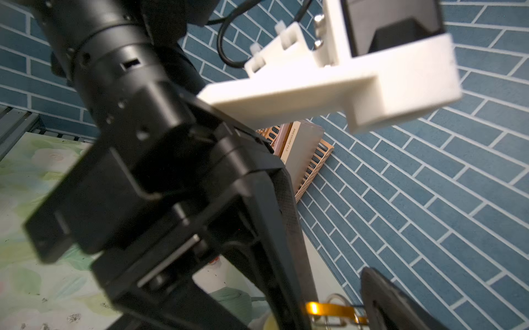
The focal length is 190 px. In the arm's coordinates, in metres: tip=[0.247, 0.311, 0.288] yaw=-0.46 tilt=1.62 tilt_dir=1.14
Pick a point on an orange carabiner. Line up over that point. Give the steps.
Orange carabiner: pixel (329, 310)
Going straight down, the gripper lands at: (268, 276)
Error right in the picture ≈ 0.032 m
Error up in the picture ≈ -0.008 m
Picture right, in the arm's axes = (cos(yaw), sin(yaw)) = (cos(-0.46), sin(-0.46)) = (0.896, -0.444)
Picture up, in the arm's axes = (-sin(yaw), cos(yaw)) = (0.444, 0.896)
Move = error right × picture right + error up × picture up = 0.032 × (0.896, -0.444) + (-0.008) × (0.444, 0.896) = (0.025, -0.021) m
New position = tip + move = (0.247, 0.311) + (0.025, -0.021) = (0.272, 0.290) m
Length of the move = √(0.025² + (-0.021)²) = 0.033 m
Lined up before moving (within 0.02 m)? 0.033 ≥ 0.02, so no
